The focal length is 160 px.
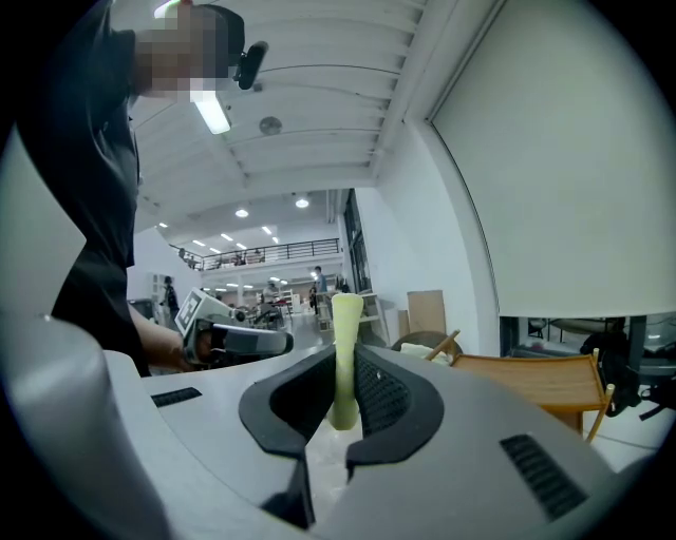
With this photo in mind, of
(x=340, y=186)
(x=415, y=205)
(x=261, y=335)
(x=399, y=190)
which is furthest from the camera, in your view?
(x=340, y=186)

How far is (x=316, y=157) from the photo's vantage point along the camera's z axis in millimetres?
1904

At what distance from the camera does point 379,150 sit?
5.591 ft

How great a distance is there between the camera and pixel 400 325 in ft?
6.23

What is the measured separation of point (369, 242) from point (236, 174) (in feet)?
8.22

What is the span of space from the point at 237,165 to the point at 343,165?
58.35 inches

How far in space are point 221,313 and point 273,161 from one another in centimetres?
231.9

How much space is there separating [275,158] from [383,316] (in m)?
2.52

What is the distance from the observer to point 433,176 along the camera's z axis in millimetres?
1056

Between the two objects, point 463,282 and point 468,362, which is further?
point 463,282

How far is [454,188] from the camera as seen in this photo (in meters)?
0.98

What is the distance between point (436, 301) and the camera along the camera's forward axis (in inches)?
48.83

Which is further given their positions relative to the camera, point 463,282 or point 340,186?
point 340,186

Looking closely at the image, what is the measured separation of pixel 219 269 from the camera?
143.96 inches

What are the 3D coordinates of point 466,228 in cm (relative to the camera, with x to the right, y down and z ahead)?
(82.2, -26.4, 92.2)

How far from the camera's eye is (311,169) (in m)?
2.09

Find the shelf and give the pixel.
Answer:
[533,382]

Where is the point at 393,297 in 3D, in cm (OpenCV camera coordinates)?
(68.5, 44.3, 220.9)

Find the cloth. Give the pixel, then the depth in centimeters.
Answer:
(343, 359), 9.7 centimeters
